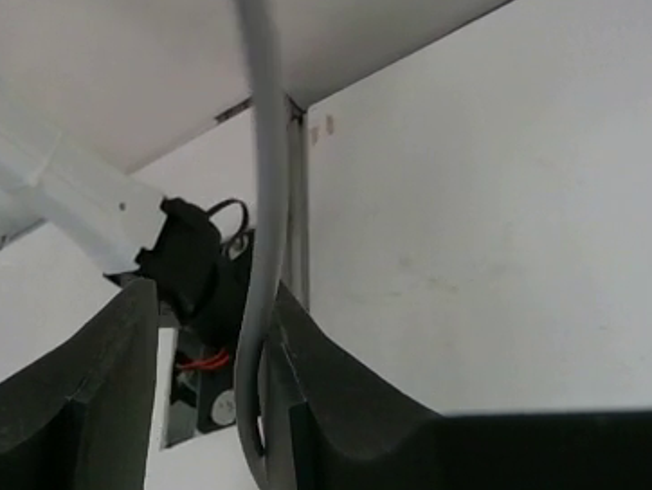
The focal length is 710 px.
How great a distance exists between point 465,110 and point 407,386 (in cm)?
25.1

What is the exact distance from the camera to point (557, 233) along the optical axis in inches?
20.10

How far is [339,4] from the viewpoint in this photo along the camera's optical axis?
0.750 meters

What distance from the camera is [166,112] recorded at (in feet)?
2.773

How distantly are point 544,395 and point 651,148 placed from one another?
18.5 centimetres

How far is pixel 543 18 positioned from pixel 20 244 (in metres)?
0.756

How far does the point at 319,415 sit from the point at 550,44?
596 mm

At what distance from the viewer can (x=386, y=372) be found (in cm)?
52.6

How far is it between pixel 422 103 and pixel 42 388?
0.612 m

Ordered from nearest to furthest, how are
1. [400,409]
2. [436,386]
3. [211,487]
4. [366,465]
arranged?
[366,465]
[400,409]
[436,386]
[211,487]

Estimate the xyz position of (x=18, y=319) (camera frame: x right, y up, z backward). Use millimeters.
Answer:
(-392, -97, -875)

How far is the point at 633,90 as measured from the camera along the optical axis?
1.767ft

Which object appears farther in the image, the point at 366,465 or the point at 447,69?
the point at 447,69

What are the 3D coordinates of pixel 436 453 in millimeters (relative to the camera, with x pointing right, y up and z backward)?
(5, -10, -34)

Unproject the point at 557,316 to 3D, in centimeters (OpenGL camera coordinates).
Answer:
(14.5, -4.4, -47.8)

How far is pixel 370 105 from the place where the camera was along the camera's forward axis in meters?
0.708

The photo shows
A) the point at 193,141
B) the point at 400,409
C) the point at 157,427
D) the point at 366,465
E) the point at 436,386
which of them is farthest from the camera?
the point at 193,141

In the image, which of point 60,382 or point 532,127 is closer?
point 60,382

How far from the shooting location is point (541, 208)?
20.83 inches

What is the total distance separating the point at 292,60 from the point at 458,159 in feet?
0.933

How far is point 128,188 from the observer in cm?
52.2

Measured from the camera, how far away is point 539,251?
20.10 inches
